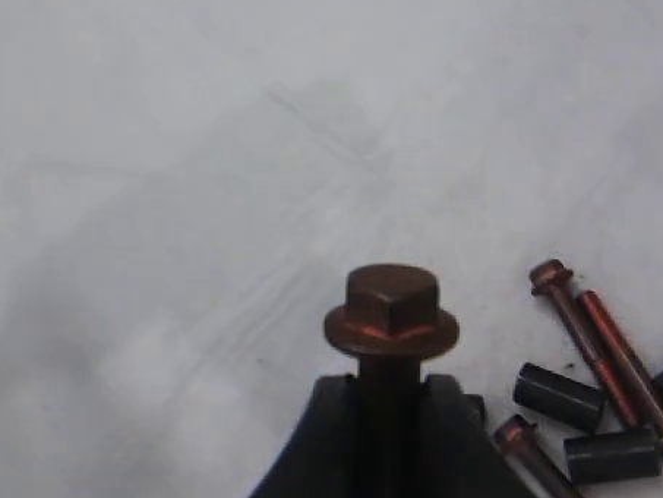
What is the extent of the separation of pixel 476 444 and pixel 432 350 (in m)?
0.014

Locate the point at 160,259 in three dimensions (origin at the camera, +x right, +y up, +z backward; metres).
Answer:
(-0.092, -0.006, -0.397)

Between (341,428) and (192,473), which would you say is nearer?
(341,428)

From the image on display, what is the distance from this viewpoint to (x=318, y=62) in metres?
0.398

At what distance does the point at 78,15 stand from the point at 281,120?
171mm

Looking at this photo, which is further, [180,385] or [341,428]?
[180,385]

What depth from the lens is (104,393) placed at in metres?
0.386

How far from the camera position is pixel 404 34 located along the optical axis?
38.4 centimetres

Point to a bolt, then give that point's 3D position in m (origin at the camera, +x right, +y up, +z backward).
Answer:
[390,314], at (0.008, -0.009, -0.099)

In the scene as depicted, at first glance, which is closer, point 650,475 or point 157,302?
point 650,475

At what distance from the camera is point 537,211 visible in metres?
0.334

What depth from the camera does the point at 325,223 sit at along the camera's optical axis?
0.370 metres

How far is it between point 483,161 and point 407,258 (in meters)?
0.061

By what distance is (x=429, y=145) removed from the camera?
0.362m

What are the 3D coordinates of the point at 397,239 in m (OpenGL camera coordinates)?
(0.033, 0.005, -0.354)

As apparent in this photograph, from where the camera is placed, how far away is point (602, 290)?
316mm

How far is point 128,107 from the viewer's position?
433 mm

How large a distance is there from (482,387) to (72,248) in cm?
24.2
